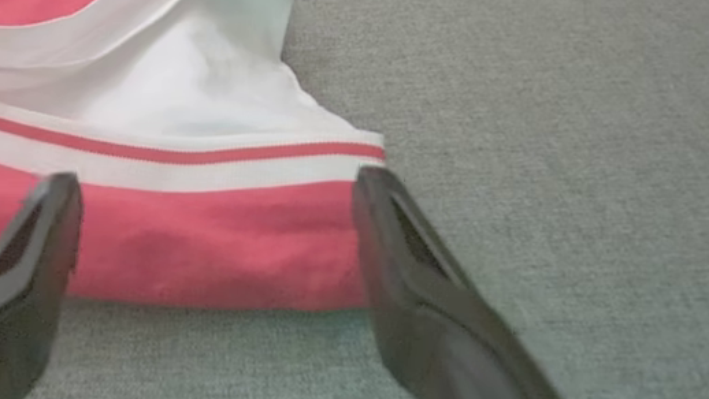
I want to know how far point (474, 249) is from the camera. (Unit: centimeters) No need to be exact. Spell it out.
nineteen centimetres
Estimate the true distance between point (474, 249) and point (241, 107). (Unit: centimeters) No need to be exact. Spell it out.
seven centimetres
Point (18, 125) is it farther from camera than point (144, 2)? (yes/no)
no
